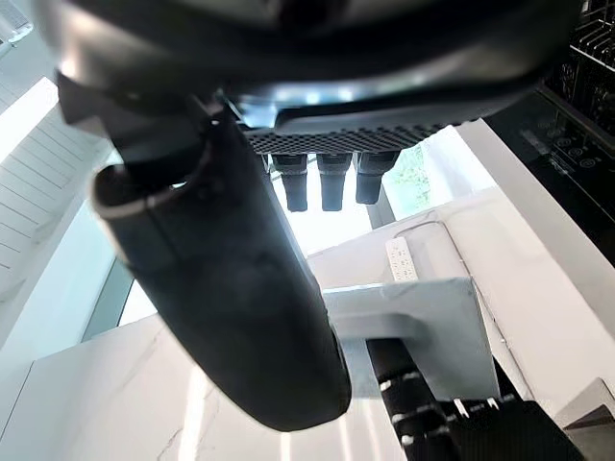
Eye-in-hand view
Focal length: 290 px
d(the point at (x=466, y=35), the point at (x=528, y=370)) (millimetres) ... 829
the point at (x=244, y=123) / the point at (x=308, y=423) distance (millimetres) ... 78
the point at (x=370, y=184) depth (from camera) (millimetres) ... 150
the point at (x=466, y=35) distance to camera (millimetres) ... 41
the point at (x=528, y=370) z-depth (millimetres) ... 640
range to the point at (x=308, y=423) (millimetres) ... 80
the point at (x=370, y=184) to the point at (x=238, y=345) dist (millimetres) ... 111
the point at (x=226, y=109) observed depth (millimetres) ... 51
